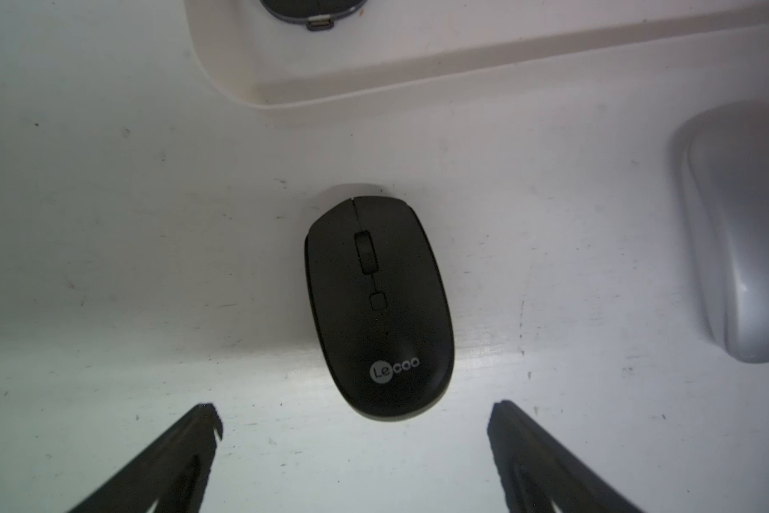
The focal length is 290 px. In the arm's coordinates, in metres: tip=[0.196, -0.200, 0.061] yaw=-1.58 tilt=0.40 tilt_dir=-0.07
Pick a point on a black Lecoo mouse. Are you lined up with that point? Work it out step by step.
Black Lecoo mouse: pixel (378, 306)
Spot straight below the gripper: (355, 372)
Offset right in the picture ≈ 0.010 m
Offset up in the picture ≈ 0.027 m
Picture right, in the arm's axes = (cos(yaw), sin(yaw)) = (cos(-1.58), sin(-1.58)) = (-0.009, -1.000)
Picture up, in the arm's axes = (-sin(yaw), cos(yaw)) = (1.000, -0.009)
Move = offset right × picture right + offset up × picture up = 0.010 × (-0.009, -1.000) + 0.027 × (1.000, -0.009) = (0.027, -0.010) m
New position = tip + move = (0.196, -0.200) + (0.027, -0.010) = (0.223, -0.210) m
Distance to move = √(0.027² + (-0.010)²) = 0.029 m
Lined up (within 0.02 m)? 0.029 ≥ 0.02, so no
